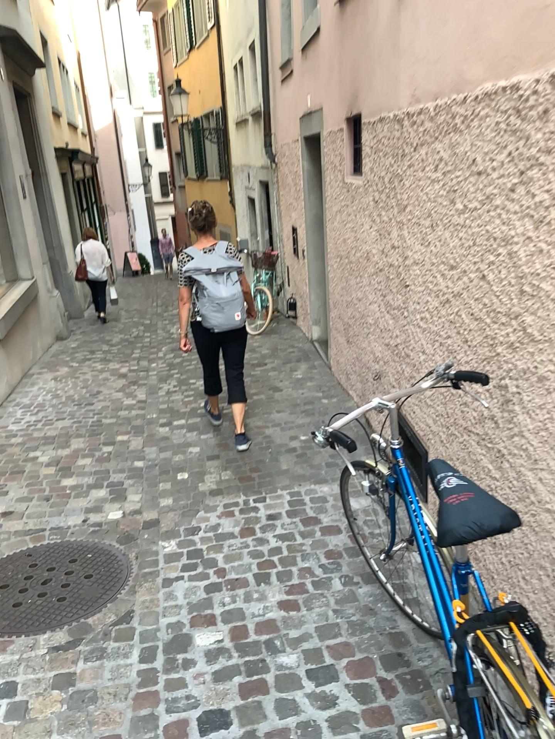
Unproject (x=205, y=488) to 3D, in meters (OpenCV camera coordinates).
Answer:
(-0.41, 0.73, 3.55)

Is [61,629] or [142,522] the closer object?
[61,629]

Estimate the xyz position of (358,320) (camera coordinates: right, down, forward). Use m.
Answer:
(0.55, -0.27, 4.09)

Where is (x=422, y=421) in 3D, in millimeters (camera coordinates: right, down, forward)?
(689, 285, 2914)

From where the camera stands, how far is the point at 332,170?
462 centimetres

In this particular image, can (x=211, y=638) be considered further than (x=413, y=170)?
No

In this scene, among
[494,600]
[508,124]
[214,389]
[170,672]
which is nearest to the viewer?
[494,600]

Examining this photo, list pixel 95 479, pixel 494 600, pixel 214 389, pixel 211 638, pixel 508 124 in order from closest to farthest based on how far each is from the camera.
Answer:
pixel 494 600 → pixel 508 124 → pixel 211 638 → pixel 95 479 → pixel 214 389

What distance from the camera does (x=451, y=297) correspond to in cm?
236

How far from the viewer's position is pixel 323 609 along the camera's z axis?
7.76 feet

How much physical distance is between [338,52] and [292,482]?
2873mm

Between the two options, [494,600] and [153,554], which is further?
[153,554]

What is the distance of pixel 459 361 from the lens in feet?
7.52

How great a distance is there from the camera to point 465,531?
1.14 metres

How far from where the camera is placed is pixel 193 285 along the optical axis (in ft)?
12.4

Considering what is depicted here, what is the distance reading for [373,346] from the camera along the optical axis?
3.76 m

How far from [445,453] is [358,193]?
6.09ft

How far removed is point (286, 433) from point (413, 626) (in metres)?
2.15

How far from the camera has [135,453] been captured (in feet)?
13.6

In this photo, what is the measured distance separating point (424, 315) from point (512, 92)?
45.0 inches

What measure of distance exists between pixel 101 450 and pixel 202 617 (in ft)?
6.88

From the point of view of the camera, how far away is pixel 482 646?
1271 millimetres

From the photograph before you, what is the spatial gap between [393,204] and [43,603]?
7.95 ft
